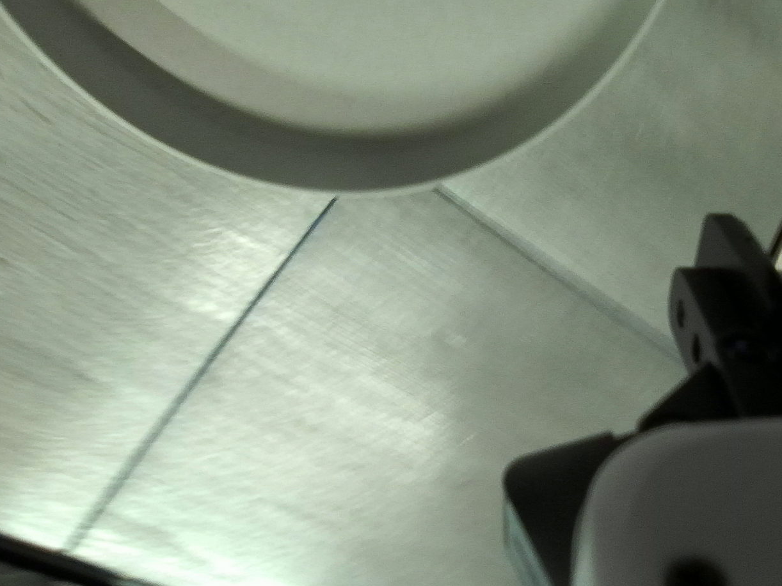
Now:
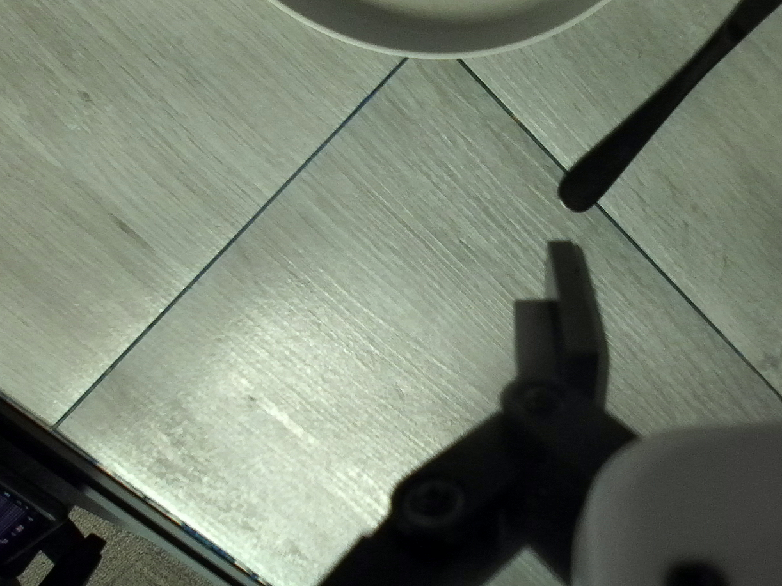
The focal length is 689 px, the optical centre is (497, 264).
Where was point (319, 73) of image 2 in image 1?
[260, 202]
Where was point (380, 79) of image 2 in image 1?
[326, 203]
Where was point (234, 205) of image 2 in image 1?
[195, 340]
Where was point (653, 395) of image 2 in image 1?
hidden
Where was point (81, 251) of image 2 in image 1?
[43, 404]
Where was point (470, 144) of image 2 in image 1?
[439, 247]
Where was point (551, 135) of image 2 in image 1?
[526, 226]
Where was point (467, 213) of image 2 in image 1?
[446, 311]
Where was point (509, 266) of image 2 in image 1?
[497, 352]
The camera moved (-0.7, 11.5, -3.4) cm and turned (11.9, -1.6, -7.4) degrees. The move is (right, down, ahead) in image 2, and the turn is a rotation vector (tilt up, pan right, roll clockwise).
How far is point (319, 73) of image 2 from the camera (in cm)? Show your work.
Match in image 1: (260, 202)
Lens distortion: small
Without the rotation = (260, 202) rotated by (-11.9, 1.6, 7.4) degrees = (282, 317)
Shift in y = 317 − 73 = 244 px
Pixels from centre = 317 − 264 = 53 px
Depth = (focal length × move down − pixels from centre × move ahead) ÷ shift = (689 × 11.5 − 53 × (-3.4)) ÷ 244 = (7923.5 − (-180.2)) ÷ 244 = 8103.7 ÷ 244 = 33.2 cm
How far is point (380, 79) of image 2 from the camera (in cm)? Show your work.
Match in image 1: (326, 203)
Lens distortion: small
Without the rotation = (326, 203) rotated by (-11.9, 1.6, 7.4) degrees = (346, 326)
Shift in y = 326 − 79 = 247 px
Pixels from centre = 326 − 264 = 62 px
Depth = (focal length × move down − pixels from centre × move ahead) ÷ shift = (689 × 11.5 − 62 × (-3.4)) ÷ 247 = (7923.5 − (-210.8)) ÷ 247 = 8134.3 ÷ 247 = 32.9 cm
